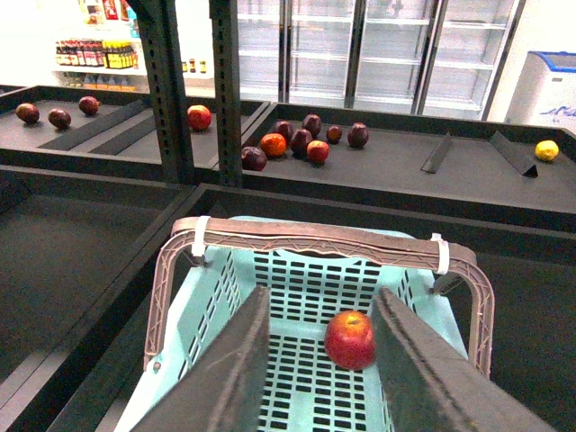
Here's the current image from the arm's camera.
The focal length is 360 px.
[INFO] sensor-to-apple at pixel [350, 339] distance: 0.51 m.
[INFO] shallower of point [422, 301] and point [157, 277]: Point [157, 277].
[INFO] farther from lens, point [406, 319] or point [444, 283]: Point [444, 283].
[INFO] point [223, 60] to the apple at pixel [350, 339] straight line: 0.59 m.
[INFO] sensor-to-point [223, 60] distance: 0.74 m.
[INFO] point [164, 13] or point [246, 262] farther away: Point [164, 13].
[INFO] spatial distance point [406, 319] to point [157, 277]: 0.28 m.
